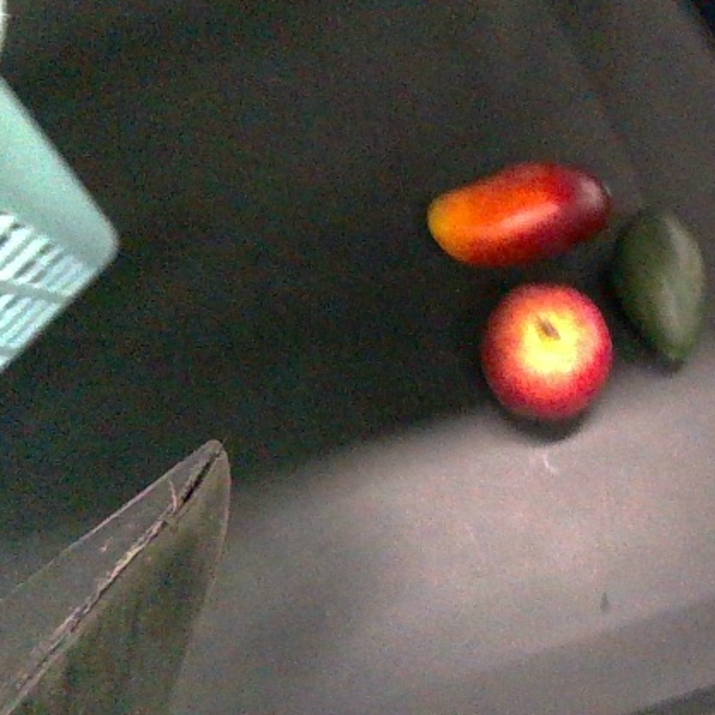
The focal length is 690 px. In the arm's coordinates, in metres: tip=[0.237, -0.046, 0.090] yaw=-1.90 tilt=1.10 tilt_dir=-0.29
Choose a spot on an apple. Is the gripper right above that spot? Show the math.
Apple: pixel (546, 348)
Spot straight below the gripper: (505, 683)
Gap right in the image ≈ 0.027 m
Gap up in the image ≈ 0.160 m
Image right, in the arm's axes = (cos(yaw), sin(yaw)) = (cos(-1.90), sin(-1.90)) = (-0.323, -0.946)
Image up, in the arm's axes = (-sin(yaw), cos(yaw)) = (0.946, -0.323)
Move = gap right × image right + gap up × image up = 0.027 × (-0.323, -0.946) + 0.160 × (0.946, -0.323) = (0.143, -0.077) m
Goal = tip + move = (0.237, -0.046) + (0.143, -0.077) = (0.380, -0.123) m
Length of the move = √(0.143² + (-0.077)²) = 0.162 m
Lined up (within 0.02 m)? 0.162 ≥ 0.02, so no
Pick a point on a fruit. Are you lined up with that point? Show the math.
Fruit: pixel (530, 211)
Spot straight below the gripper: (505, 683)
Gap right in the image ≈ 0.023 m
Gap up in the image ≈ 0.270 m
Image right, in the arm's axes = (cos(yaw), sin(yaw)) = (cos(-1.90), sin(-1.90)) = (-0.323, -0.946)
Image up, in the arm's axes = (-sin(yaw), cos(yaw)) = (0.946, -0.323)
Move = gap right × image right + gap up × image up = 0.023 × (-0.323, -0.946) + 0.270 × (0.946, -0.323) = (0.248, -0.109) m
Goal = tip + move = (0.237, -0.046) + (0.248, -0.109) = (0.485, -0.155) m
Length of the move = √(0.248² + (-0.109)²) = 0.271 m
Lined up (within 0.02 m)? 0.271 ≥ 0.02, so no
